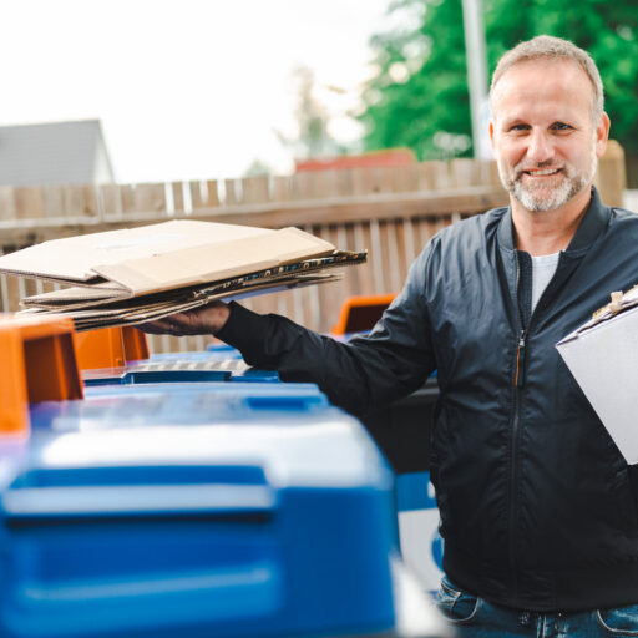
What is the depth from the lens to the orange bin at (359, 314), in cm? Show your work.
Opposite edges: (331, 333), (396, 295)
Real size across the line of sight ≈ 25.2 cm
Size in the image = √((396 − 331)² + (333 − 295)²) = 75 px
Focal length ≈ 910 px
Distance from the camera = focal length × real size / size in the image = 910 × 25.2 / 75 = 305.8 cm
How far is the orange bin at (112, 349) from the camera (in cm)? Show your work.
Opposite edges: (75, 352), (147, 343)
Real size across the line of sight ≈ 16.7 cm
Size in the image = √((147 − 75)² + (352 − 343)²) = 73 px
Distance from the camera = focal length × real size / size in the image = 910 × 16.7 / 73 = 208.2 cm
